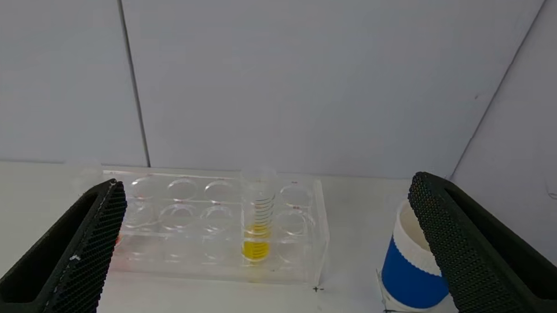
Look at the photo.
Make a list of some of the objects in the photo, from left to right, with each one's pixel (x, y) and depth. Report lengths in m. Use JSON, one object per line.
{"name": "clear tube with yellow liquid", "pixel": [258, 184], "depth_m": 0.305}
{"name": "blue and white cup", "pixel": [410, 275], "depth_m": 0.317}

